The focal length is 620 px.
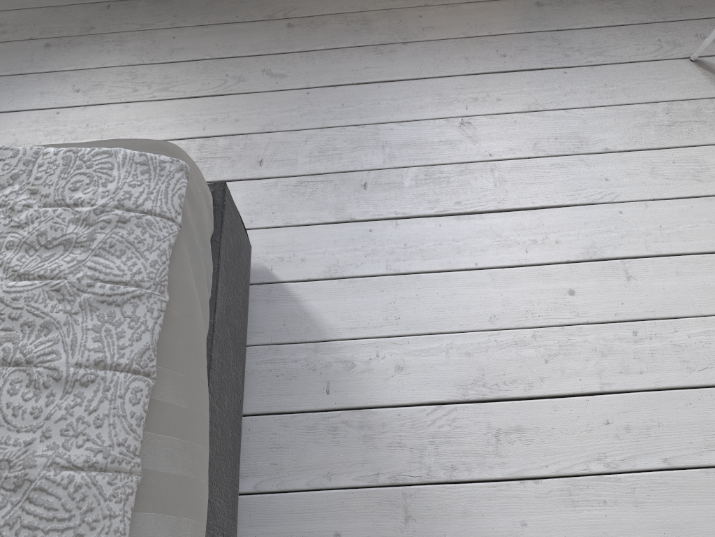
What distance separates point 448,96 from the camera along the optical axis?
6.23ft

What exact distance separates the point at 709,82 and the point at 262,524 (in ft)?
5.76

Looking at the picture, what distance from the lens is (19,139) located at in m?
1.93

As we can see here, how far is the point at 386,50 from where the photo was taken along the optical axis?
79.5 inches

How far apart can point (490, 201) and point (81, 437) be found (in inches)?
47.2

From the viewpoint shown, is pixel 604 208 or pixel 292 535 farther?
pixel 604 208

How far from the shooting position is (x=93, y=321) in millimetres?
925

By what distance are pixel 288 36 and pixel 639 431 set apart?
1.59 metres

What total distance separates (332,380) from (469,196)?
637 millimetres

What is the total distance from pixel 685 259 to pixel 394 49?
1.09 meters

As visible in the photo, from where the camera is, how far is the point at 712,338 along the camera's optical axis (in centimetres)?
145

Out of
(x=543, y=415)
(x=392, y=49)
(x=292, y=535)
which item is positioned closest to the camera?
(x=292, y=535)

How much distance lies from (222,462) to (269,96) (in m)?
1.18

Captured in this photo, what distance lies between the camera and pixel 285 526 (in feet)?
4.29

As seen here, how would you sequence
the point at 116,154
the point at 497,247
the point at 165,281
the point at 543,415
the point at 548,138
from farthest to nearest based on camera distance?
the point at 548,138, the point at 497,247, the point at 543,415, the point at 116,154, the point at 165,281

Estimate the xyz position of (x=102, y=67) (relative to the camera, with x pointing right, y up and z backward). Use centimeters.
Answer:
(-85, 66, -207)

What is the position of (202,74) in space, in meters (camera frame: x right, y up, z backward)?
(-0.51, 0.62, -2.02)

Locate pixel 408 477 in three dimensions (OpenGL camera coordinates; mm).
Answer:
(110, -458, -1343)

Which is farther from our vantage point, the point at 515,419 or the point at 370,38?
the point at 370,38

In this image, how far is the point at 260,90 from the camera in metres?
1.96

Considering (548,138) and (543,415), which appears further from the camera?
(548,138)

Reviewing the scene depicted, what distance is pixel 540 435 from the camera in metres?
1.37

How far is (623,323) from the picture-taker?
58.6 inches
